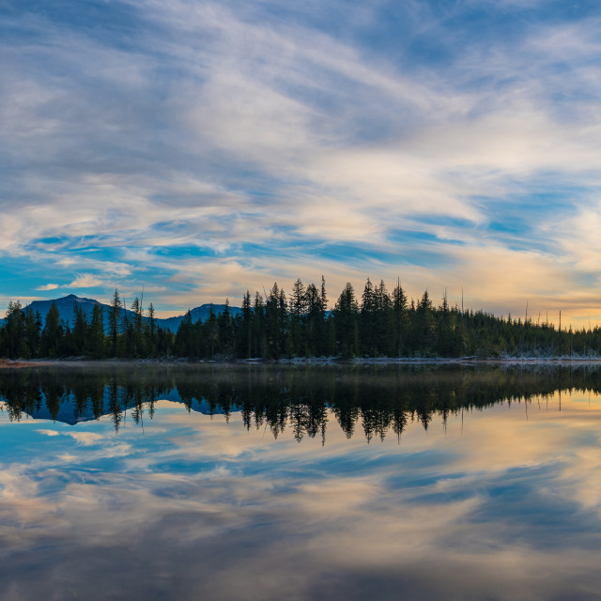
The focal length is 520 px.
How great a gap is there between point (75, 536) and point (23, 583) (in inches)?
81.5

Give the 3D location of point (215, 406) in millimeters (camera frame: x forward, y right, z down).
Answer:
(34625, -5606, 6969)

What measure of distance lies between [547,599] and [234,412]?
24.2m

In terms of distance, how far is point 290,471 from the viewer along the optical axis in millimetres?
15977

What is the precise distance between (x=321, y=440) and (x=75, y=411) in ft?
58.2

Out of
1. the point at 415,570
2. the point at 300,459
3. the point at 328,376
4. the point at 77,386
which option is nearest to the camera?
the point at 415,570

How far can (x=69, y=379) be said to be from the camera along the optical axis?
62531 mm

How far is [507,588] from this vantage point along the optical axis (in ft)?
27.6

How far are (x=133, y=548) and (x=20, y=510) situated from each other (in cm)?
421

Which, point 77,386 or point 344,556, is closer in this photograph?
point 344,556

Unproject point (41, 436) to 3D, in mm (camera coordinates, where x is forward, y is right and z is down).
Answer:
(22859, -11268, 5910)

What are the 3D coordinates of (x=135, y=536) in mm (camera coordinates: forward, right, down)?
(10562, -3317, 4753)

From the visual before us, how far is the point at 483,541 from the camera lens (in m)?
10.4

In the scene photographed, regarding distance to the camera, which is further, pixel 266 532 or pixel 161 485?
pixel 161 485

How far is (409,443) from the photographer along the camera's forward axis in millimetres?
20469

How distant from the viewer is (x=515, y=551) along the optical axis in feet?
32.5

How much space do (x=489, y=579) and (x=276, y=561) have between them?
363 cm

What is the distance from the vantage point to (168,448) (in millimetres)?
19906

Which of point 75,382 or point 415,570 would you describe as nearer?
point 415,570

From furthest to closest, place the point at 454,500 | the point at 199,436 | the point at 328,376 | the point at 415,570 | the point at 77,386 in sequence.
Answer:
1. the point at 328,376
2. the point at 77,386
3. the point at 199,436
4. the point at 454,500
5. the point at 415,570

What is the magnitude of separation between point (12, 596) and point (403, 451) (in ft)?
44.7

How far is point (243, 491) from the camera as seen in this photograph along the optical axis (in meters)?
13.7

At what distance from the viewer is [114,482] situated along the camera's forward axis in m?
14.7
